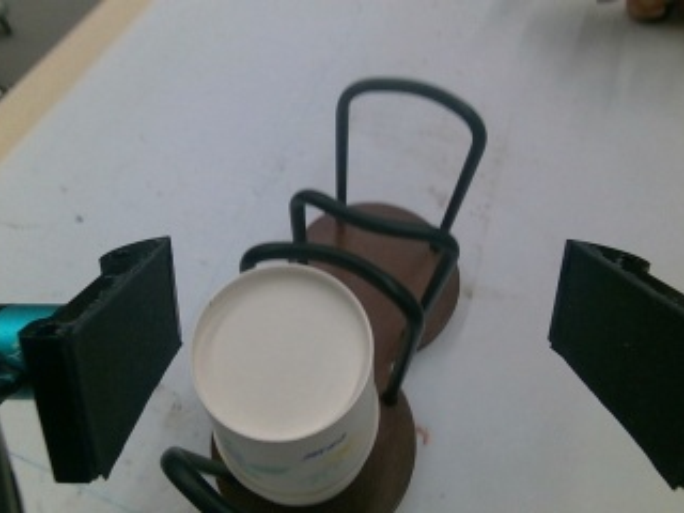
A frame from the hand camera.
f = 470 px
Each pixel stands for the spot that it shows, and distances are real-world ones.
**Question:** Distance of the point at [601, 445] relative to the point at [43, 142]?
**Answer:** 434 mm

**Question:** 200 mm: is the point at [236, 56] farther than that from the camera?
**Answer:** Yes

**Question:** Could you estimate how far the point at [144, 82] is from the camera?
**Answer:** 391 mm

**Question:** For this image, determine the depth of the point at [43, 142].
**Answer:** 355 mm

**Question:** Which sits further from the lens, the point at [601, 445] or the point at [407, 60]?
**Answer:** The point at [407, 60]

